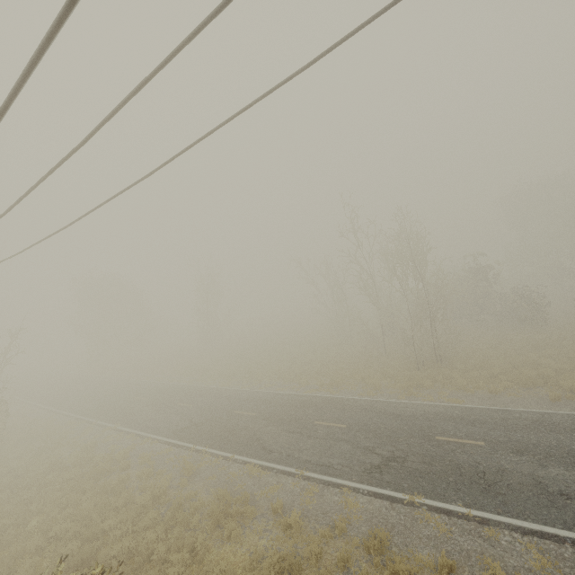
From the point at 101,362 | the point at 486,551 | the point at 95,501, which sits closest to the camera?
the point at 486,551

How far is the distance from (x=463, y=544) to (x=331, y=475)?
15.2 ft

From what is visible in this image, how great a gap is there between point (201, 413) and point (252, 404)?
11.1 feet

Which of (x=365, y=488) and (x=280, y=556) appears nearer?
(x=280, y=556)

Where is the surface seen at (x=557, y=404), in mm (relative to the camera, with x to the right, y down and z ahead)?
(13169, 5719, 14023)

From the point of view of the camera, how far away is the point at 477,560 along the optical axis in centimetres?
753

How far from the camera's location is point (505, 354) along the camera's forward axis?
21.1 metres

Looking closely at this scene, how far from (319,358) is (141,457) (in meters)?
16.8

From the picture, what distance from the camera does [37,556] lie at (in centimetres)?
976

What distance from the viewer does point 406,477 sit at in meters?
10.5

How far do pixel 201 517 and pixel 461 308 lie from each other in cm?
3110

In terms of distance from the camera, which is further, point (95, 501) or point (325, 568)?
point (95, 501)

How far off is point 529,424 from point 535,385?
16.3 feet

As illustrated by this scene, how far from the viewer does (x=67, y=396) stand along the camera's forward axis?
28.7 meters

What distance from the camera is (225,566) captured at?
8445mm

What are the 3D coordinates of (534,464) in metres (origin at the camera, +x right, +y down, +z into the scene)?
(8.68, 6.21, 10.12)

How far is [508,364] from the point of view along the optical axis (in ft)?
62.2

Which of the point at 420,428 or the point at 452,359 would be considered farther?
the point at 452,359

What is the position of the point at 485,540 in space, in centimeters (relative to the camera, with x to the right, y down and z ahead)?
(551, 704, 800)

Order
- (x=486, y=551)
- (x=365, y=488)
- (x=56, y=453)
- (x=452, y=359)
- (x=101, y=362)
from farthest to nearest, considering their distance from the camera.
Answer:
1. (x=101, y=362)
2. (x=452, y=359)
3. (x=56, y=453)
4. (x=365, y=488)
5. (x=486, y=551)
